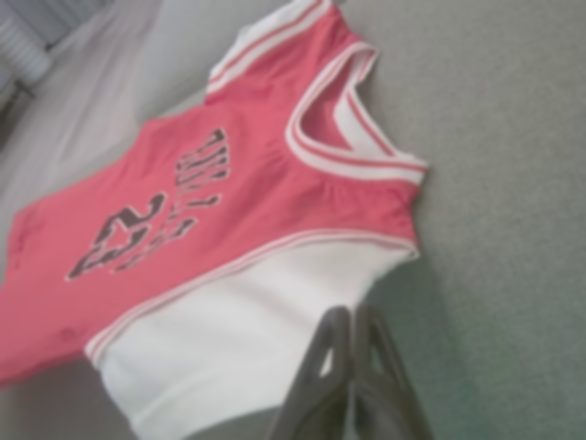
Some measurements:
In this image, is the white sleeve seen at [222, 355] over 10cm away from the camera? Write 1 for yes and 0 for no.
1
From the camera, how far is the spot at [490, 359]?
about 18.7cm
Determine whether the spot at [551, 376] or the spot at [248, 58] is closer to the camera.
the spot at [551, 376]
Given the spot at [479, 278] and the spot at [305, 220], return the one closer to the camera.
the spot at [479, 278]
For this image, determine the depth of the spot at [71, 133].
about 221.2cm
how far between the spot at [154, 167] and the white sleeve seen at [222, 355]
about 29.3cm
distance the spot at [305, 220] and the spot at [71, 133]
about 224.4cm
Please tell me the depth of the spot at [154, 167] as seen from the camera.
about 44.2cm
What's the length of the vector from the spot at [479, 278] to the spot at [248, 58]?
about 28.4cm
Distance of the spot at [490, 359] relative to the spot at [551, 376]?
about 2.7cm
